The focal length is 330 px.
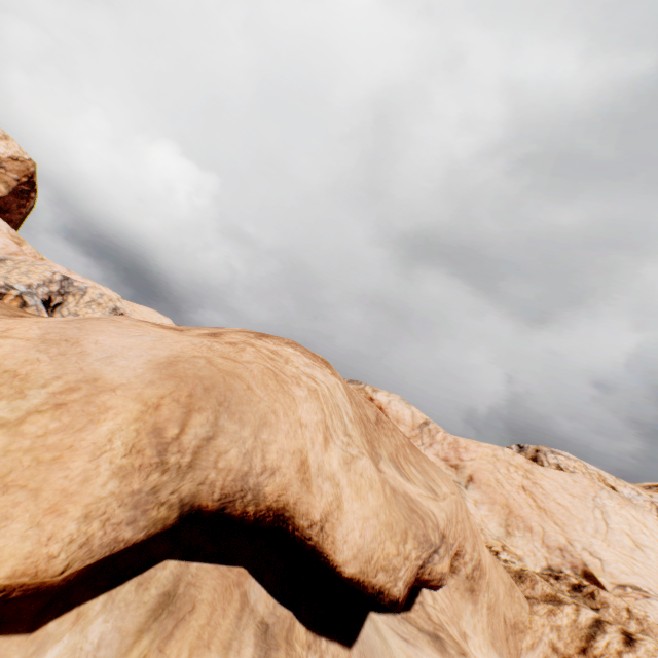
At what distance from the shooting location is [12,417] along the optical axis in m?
2.58

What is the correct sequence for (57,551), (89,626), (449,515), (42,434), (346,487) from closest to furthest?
1. (57,551)
2. (42,434)
3. (89,626)
4. (346,487)
5. (449,515)

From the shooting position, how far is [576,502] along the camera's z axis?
21.7m

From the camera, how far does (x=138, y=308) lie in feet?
168

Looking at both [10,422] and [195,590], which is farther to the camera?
[195,590]

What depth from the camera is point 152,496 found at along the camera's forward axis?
291cm

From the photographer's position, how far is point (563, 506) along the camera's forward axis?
2158cm

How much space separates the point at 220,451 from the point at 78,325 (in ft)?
7.47

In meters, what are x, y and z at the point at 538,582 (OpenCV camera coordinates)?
(7.47, 9.05, 11.74)

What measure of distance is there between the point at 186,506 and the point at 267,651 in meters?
2.03

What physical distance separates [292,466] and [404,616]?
446 centimetres

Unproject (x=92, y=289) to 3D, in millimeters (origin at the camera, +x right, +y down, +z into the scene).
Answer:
(-23815, -3978, 33062)

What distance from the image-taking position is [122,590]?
3256 millimetres

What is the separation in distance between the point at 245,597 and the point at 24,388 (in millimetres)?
3451

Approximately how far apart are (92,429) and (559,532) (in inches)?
1024

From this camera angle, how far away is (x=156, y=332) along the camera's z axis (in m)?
4.48

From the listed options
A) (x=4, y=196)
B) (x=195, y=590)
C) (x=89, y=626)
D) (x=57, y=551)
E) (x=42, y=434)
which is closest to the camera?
(x=57, y=551)

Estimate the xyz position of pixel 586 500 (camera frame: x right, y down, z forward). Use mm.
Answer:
(17075, 11349, 21812)

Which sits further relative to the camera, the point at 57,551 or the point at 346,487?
the point at 346,487

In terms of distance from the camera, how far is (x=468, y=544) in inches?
314

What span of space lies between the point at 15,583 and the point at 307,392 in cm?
323

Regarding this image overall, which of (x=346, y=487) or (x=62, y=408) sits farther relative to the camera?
(x=346, y=487)

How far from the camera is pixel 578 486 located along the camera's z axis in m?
23.3
